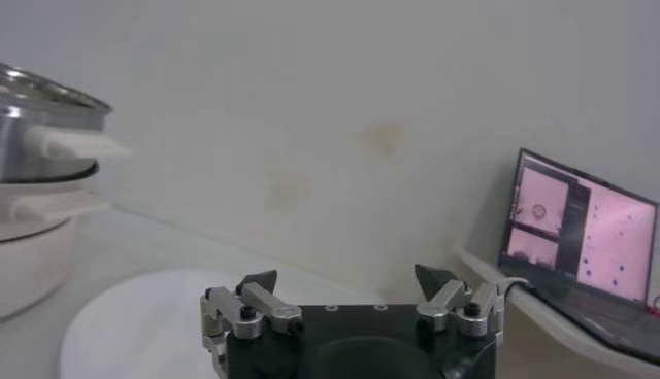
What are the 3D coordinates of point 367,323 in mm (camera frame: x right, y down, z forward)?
(16, 58, 153)

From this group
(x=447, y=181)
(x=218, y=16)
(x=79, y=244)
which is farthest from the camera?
(x=447, y=181)

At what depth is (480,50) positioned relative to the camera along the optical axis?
27.50 inches

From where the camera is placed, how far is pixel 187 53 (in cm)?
66.3

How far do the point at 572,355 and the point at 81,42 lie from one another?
952 millimetres

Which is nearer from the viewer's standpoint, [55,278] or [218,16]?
[55,278]

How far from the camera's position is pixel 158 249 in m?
0.577

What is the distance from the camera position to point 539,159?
0.724 m

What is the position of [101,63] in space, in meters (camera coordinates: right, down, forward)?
(-0.448, -0.257, 0.652)

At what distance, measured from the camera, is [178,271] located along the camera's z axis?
479mm

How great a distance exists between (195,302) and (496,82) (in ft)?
2.310

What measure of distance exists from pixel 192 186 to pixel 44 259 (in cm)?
34.9

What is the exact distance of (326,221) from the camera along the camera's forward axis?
72.7cm

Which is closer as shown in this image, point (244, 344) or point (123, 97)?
point (244, 344)

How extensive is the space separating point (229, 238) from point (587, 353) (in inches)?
24.12

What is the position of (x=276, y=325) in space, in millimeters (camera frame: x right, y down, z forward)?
(-24, 57, 148)

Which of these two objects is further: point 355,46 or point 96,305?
point 355,46

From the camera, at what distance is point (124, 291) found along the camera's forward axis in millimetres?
401

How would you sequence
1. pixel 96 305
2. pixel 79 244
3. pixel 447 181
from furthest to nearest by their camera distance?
pixel 447 181
pixel 79 244
pixel 96 305

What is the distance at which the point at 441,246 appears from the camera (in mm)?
766

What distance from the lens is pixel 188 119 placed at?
2.224 feet

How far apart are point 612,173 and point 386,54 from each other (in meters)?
0.597

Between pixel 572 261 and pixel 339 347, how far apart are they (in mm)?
750
